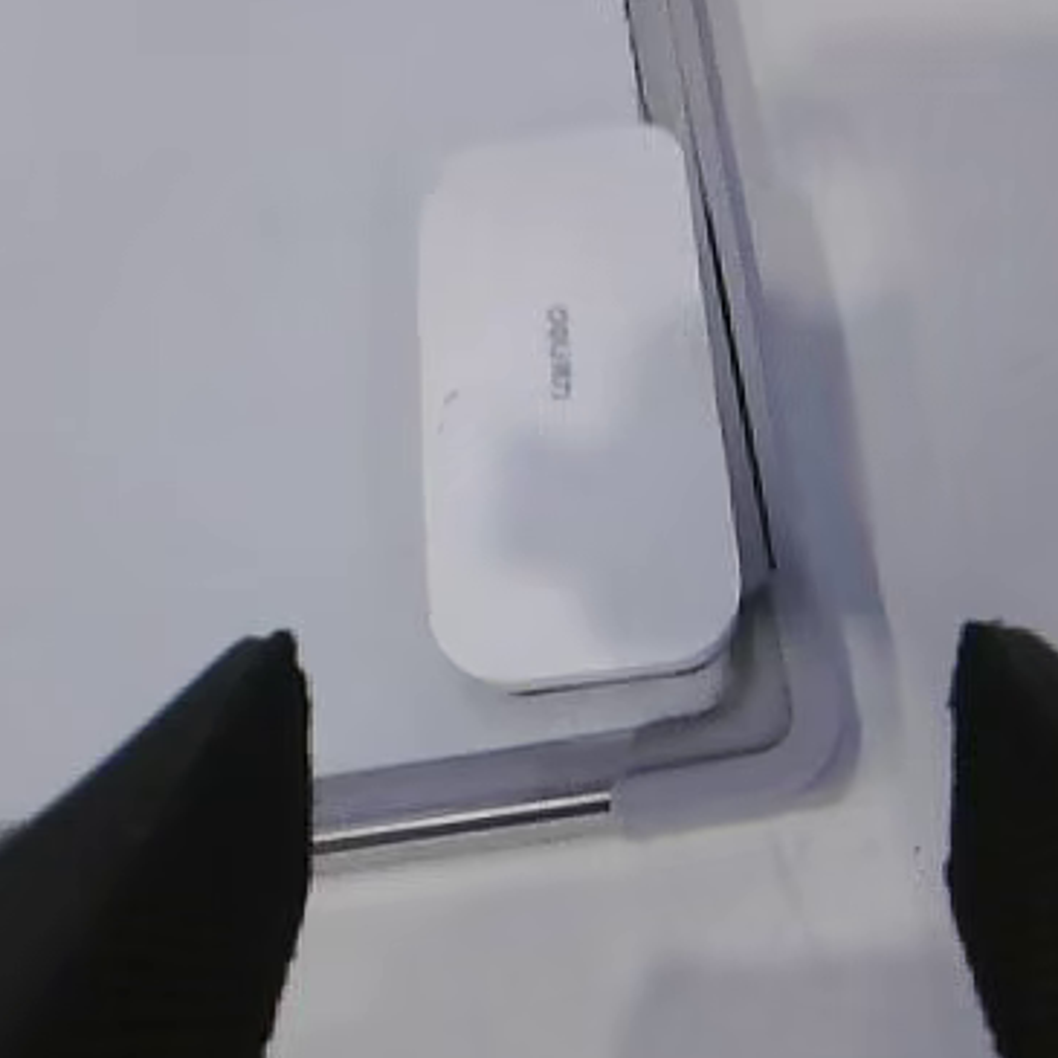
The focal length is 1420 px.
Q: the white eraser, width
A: 0.057 m
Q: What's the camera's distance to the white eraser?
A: 0.261 m
